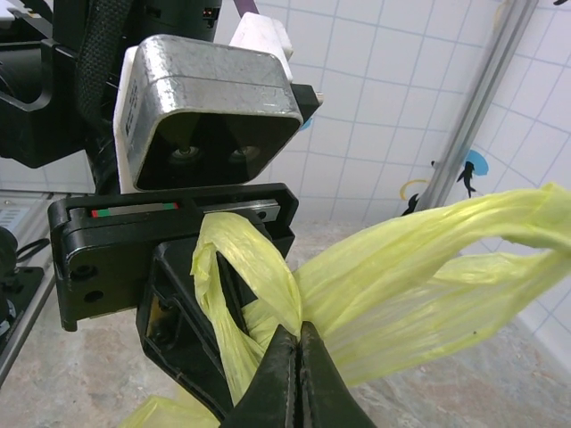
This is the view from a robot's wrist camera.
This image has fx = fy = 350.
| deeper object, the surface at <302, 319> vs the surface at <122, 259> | surface at <122, 259> |
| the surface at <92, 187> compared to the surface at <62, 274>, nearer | surface at <62, 274> |
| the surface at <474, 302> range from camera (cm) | 10.2 |
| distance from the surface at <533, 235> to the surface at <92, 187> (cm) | 73.0 |
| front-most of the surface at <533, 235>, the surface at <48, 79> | surface at <533, 235> |
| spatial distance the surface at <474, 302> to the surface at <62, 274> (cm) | 13.0 |
